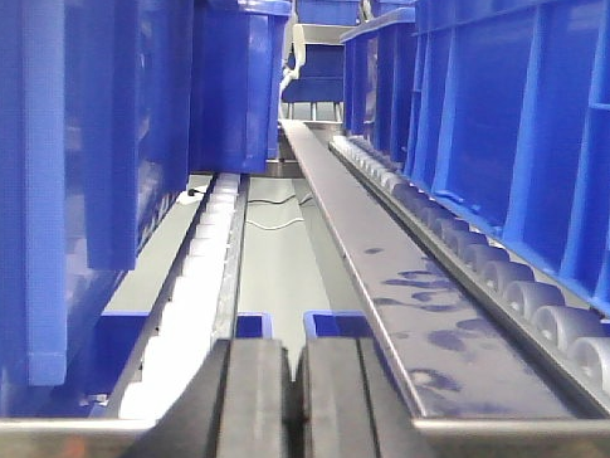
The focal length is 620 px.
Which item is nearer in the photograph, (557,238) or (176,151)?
(557,238)

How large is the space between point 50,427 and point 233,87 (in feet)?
1.653

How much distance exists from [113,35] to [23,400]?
14.8 cm

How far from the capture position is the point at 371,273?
1.099 feet

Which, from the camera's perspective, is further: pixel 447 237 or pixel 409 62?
pixel 409 62

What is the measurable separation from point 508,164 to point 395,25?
29.2 centimetres

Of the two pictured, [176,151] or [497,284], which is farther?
[176,151]

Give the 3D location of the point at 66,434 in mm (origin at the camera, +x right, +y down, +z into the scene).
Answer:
(-64, 55, 166)

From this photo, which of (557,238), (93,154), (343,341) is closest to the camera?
(343,341)

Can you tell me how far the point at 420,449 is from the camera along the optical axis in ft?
0.264

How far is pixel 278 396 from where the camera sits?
0.090 m

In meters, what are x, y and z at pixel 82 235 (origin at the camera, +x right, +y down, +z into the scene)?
(-0.085, 0.003, 0.234)

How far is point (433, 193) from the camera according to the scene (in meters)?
0.505

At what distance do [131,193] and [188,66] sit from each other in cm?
23.6

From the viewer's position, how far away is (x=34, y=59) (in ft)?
0.548

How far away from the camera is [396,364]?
226 mm

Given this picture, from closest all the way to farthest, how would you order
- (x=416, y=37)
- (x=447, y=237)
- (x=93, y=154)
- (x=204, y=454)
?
(x=204, y=454), (x=93, y=154), (x=447, y=237), (x=416, y=37)

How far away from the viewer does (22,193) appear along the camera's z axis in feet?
0.574

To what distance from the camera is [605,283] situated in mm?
258

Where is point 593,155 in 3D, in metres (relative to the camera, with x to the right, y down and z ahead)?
(0.123, -0.032, 0.269)

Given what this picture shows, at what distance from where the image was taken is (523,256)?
34.4 centimetres

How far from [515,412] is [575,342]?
0.261 feet

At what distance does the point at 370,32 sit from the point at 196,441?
0.713 metres
